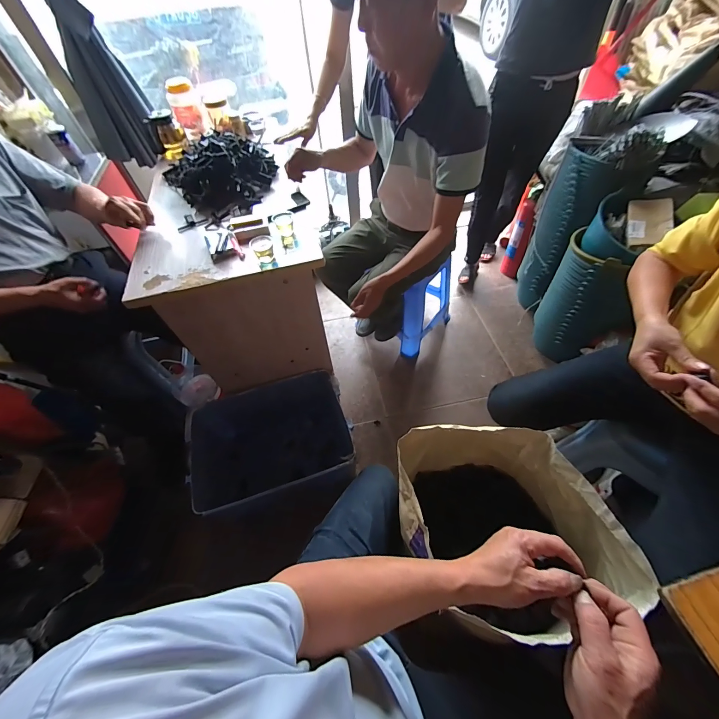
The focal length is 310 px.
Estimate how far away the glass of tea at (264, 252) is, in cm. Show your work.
Opposite edges: (259, 235), (265, 269)
Physical size ~ 8.2 cm
Size in pixels = sqrt((265 - 259)**2 + (269 - 235)**2) = 35 px
Distance = focal length * physical size / size in pixels = 310 * 8.2 / 35 = 72.6 cm
